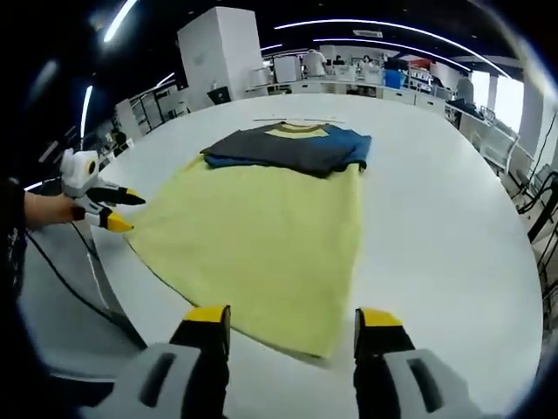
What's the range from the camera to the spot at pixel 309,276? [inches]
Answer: 6 in
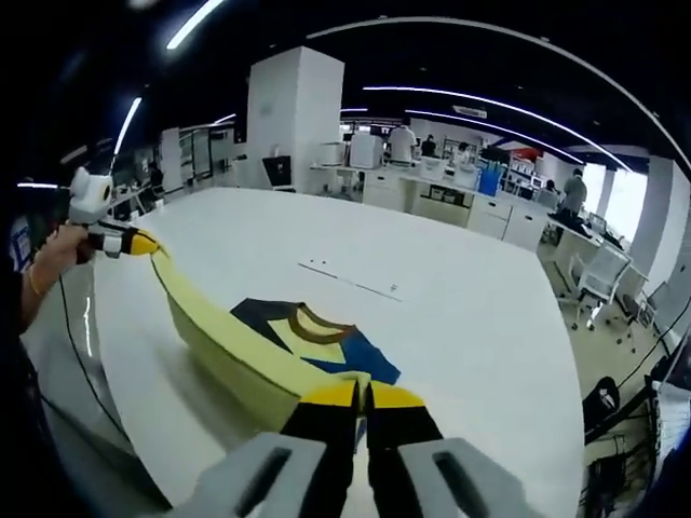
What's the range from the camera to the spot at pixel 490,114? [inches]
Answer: 166 in
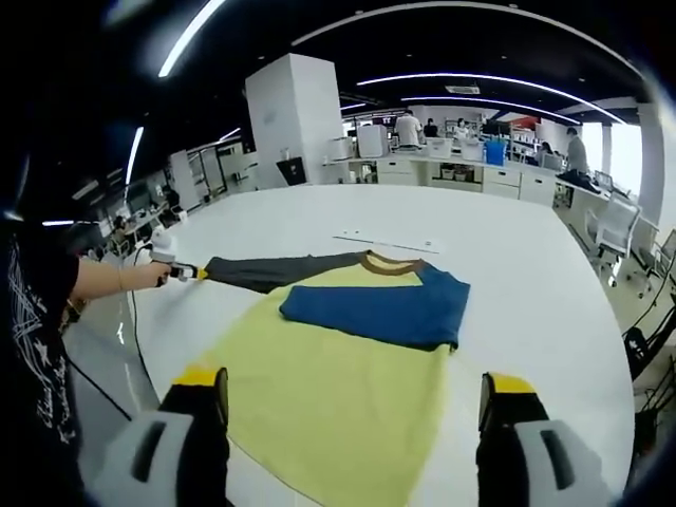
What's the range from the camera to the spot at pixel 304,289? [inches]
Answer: 17 in
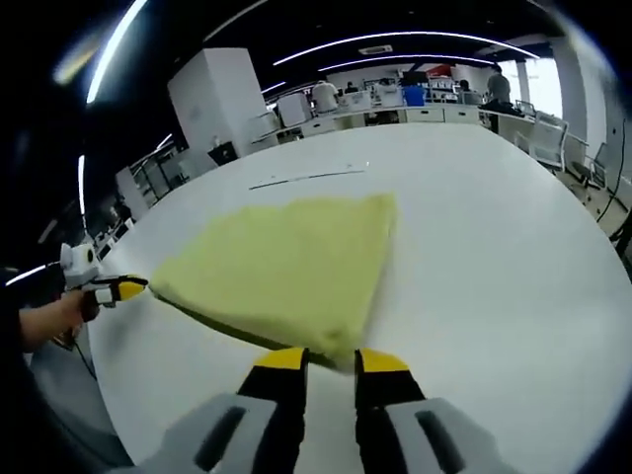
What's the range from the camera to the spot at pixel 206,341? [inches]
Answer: 6 in
